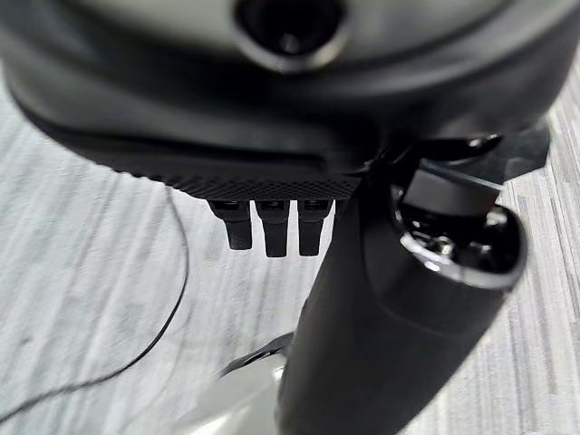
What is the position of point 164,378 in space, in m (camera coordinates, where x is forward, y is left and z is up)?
(0.609, 0.307, -0.333)

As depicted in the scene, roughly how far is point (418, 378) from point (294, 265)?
0.620 metres

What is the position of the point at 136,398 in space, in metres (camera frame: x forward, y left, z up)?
(0.592, 0.360, -0.367)

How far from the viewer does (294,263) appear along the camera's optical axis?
70.4 centimetres

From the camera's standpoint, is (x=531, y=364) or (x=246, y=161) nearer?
(x=246, y=161)

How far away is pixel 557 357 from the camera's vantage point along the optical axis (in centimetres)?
75.9

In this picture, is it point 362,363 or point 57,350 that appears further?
point 57,350

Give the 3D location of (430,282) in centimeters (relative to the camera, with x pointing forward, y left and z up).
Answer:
(6.4, -3.0, -1.3)

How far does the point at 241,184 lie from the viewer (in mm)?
79

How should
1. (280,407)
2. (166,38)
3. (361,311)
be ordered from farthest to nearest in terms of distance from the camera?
1. (280,407)
2. (361,311)
3. (166,38)

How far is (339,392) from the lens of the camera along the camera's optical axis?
10.6 cm

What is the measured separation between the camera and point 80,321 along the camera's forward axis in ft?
2.006

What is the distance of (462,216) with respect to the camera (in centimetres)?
6.7

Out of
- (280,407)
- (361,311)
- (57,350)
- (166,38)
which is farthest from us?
(57,350)

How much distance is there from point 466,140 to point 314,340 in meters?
0.082

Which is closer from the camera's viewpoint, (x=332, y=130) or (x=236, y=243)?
(x=332, y=130)

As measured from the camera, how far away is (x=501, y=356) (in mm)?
725

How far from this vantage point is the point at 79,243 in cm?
65.1

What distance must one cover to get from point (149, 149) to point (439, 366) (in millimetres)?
102

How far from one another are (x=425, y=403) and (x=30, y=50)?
0.146m

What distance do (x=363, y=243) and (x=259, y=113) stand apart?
0.040 metres

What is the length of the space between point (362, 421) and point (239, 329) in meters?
0.595

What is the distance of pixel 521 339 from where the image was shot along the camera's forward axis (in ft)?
2.473
